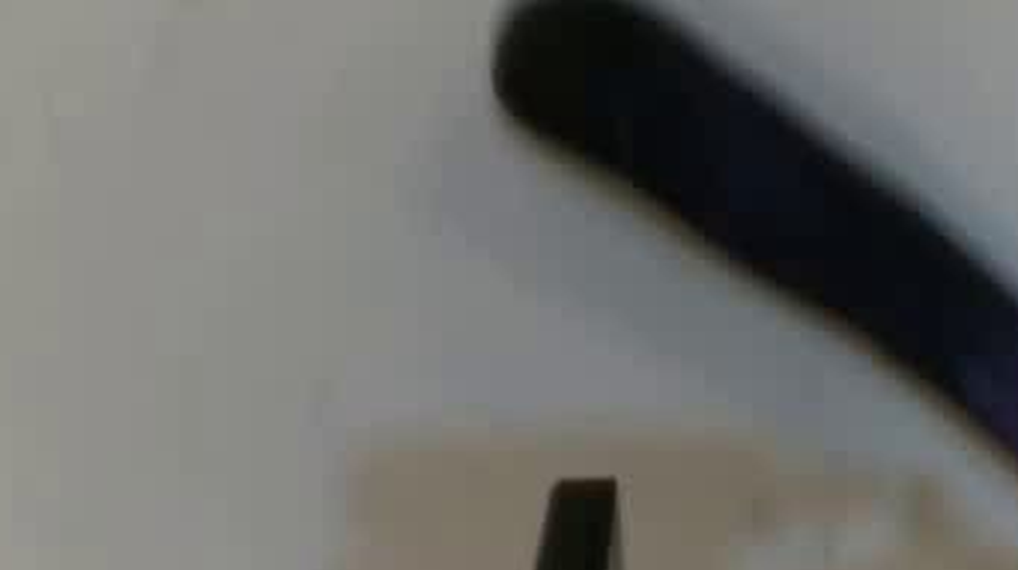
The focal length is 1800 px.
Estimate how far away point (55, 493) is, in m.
0.453
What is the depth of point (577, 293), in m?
0.438
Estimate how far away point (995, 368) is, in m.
0.403
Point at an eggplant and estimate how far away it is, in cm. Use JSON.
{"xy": [849, 261], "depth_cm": 39.6}
